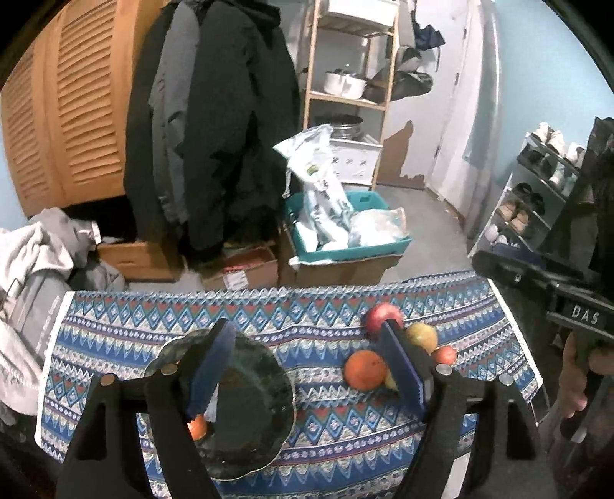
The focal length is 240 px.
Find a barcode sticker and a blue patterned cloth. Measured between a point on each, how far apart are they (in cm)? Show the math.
Barcode sticker: pixel (235, 281), depth ≈ 77.1 cm
Blue patterned cloth: pixel (352, 444), depth ≈ 26.4 cm
Offset in the image plane ≈ 36.5 cm
Depth offset = 77.1 − 26.4 = 50.7 cm
Distance = √(offset in the image plane² + depth offset²) = √(36.5² + 50.7²) = 62.5 cm
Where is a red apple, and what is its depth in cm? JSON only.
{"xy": [380, 312], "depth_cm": 39.9}
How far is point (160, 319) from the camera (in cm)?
38.2
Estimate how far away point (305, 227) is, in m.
0.696
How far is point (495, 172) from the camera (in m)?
1.120
